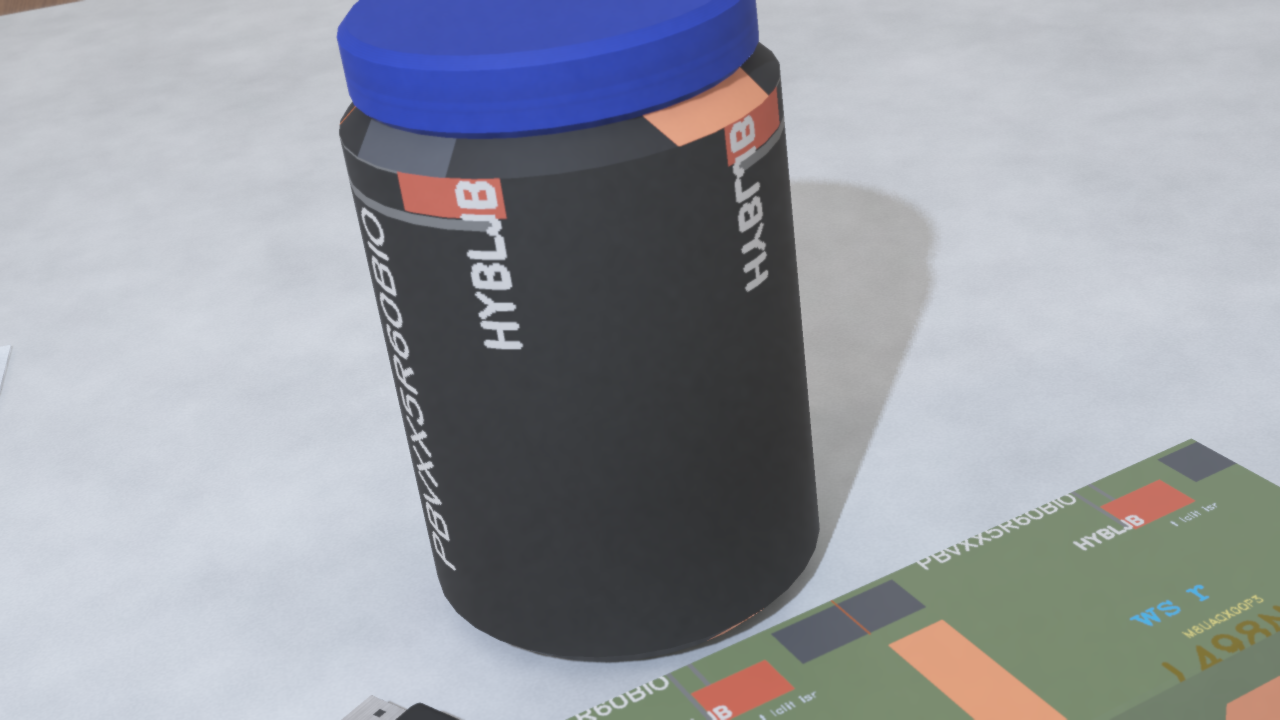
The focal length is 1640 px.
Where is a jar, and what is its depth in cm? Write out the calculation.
Position in the image: (588, 310)
Opposite edges: (385, 339), (799, 304)
Size in pixels = √((799 − 385)² + (339 − 304)²) = 415 px
Physical size ≈ 8.0 cm
Distance from the camera = focal length × physical size ÷ size in pixels = 1640 × 8.0 ÷ 415 = 31.6 cm
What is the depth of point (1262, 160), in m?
0.509
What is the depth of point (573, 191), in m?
0.277
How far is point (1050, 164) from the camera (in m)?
0.526
